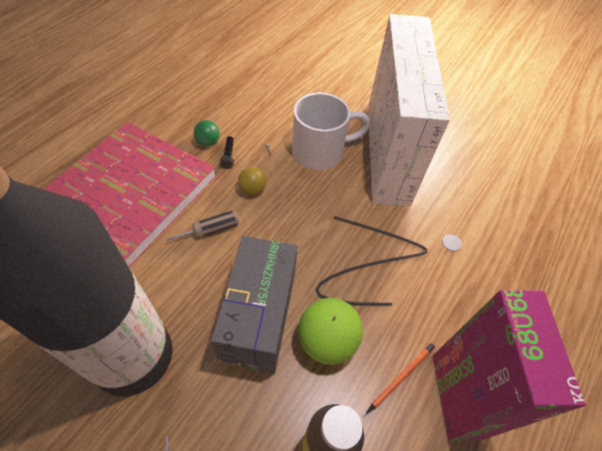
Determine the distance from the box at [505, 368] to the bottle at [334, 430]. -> around 14.2 cm
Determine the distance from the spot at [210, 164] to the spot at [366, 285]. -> around 27.6 cm
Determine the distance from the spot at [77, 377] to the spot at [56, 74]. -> around 53.3 cm
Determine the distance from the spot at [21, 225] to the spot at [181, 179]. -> around 35.7 cm
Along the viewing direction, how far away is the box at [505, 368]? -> around 33.1 cm
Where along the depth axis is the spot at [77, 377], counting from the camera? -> around 45.5 cm
